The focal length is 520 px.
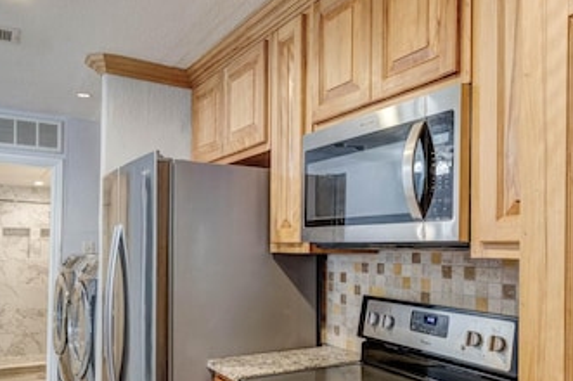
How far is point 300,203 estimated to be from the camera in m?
1.96

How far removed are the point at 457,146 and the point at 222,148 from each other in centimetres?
146

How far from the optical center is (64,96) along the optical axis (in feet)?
11.7

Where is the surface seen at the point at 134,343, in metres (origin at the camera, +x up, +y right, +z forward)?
(-0.64, -0.63, 2.09)

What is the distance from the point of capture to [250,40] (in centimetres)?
240

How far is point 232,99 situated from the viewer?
253 centimetres

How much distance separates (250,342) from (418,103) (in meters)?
1.21

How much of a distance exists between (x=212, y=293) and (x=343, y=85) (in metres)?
0.94

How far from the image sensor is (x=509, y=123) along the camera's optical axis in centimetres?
123

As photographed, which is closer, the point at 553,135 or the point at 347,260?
the point at 553,135

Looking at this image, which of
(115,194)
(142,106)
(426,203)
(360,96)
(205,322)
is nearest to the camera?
(426,203)

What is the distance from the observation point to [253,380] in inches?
68.2

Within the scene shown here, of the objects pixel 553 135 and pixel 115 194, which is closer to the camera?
pixel 553 135

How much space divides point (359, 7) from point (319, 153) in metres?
0.49

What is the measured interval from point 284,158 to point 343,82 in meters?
0.41

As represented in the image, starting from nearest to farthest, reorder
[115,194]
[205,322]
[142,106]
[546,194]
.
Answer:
[546,194] → [205,322] → [115,194] → [142,106]

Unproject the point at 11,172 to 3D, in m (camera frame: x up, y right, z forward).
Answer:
(0.17, -2.76, 5.23)

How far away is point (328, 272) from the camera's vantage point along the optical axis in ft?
7.71

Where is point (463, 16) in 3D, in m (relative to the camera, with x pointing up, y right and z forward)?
(0.45, 0.46, 1.39)

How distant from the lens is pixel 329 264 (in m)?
2.35

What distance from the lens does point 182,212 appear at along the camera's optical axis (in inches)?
79.0

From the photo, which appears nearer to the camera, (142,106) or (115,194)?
(115,194)

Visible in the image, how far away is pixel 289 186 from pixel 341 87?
445 millimetres
